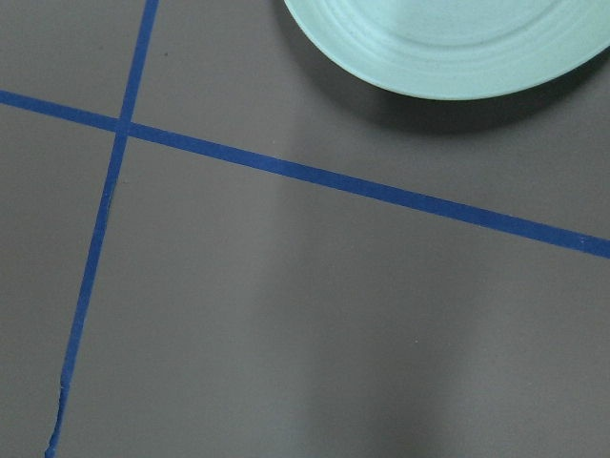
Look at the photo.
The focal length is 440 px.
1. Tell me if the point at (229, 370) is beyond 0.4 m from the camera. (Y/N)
N
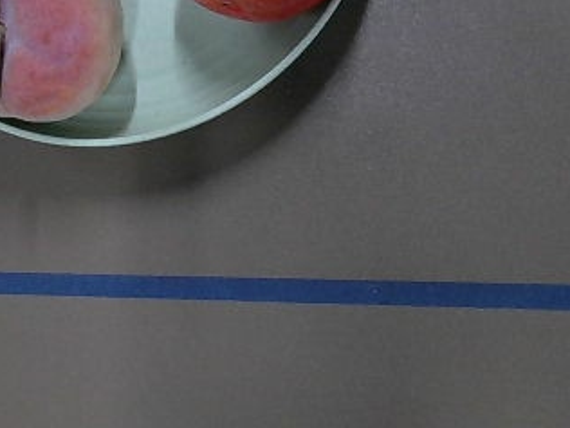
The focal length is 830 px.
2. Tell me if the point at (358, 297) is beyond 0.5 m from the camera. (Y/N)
N
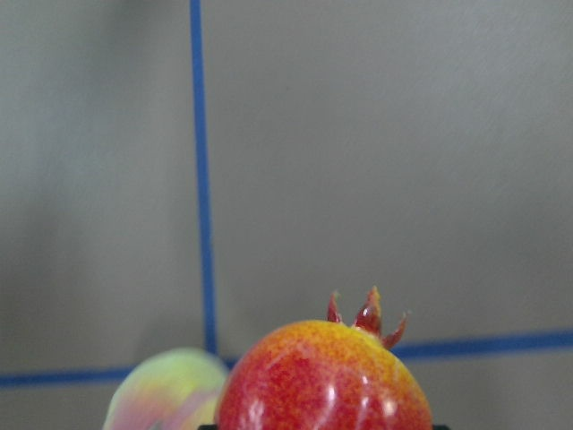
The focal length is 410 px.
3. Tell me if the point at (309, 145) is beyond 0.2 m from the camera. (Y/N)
Y
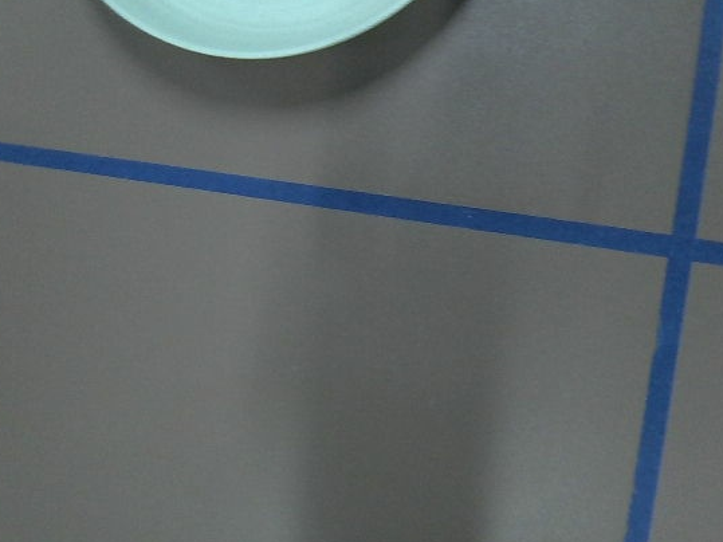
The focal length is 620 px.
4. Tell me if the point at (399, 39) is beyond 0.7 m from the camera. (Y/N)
N
